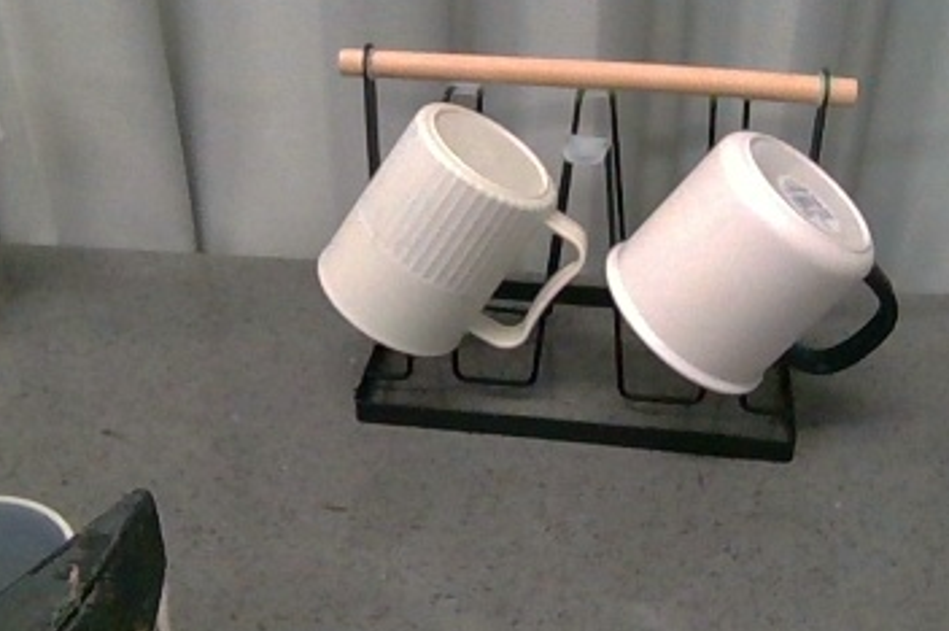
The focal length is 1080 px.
State the distance between the gripper fingertips and the cup at <454, 208>.
1: 15in
2: 9in
1
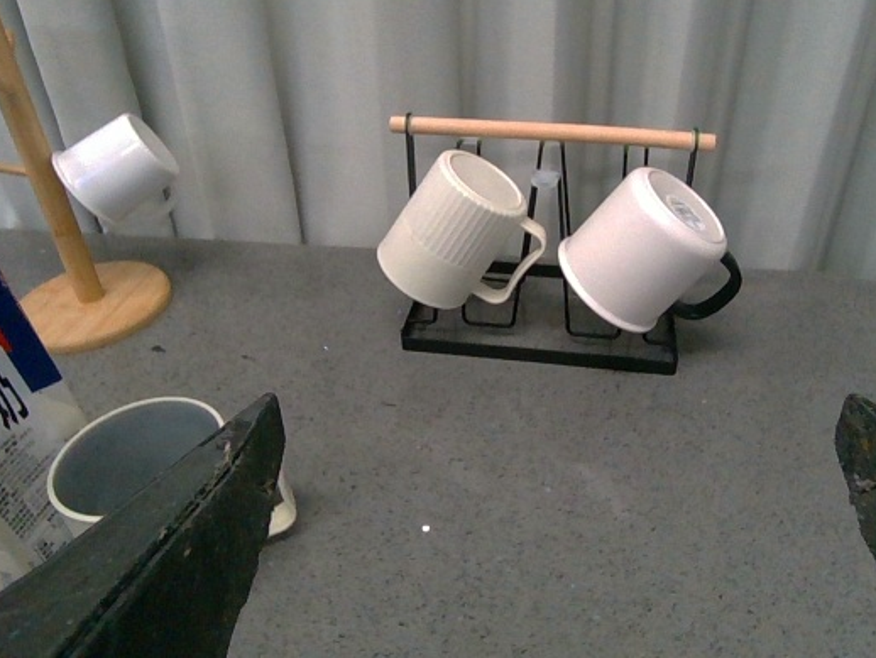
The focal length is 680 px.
State the distance between the gripper fingertips and the cup at <462, 213>.
1: 15in
2: 7in
1
